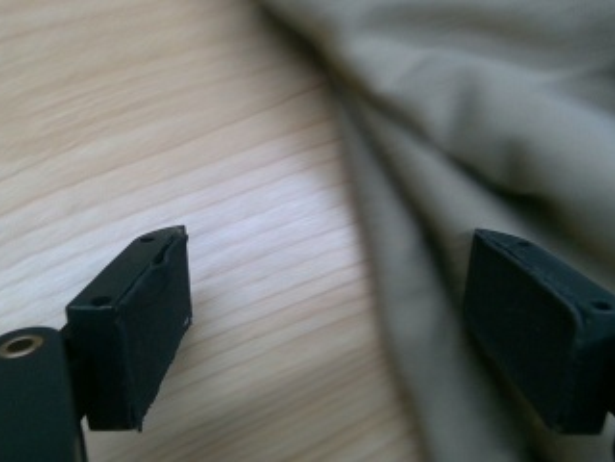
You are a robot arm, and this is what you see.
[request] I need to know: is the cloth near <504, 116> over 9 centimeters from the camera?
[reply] yep
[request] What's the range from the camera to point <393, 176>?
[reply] 12.4 centimeters
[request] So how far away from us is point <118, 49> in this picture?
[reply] 14.3 centimeters
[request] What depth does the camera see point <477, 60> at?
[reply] 14.6 centimeters
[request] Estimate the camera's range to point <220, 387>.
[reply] 10.3 centimeters
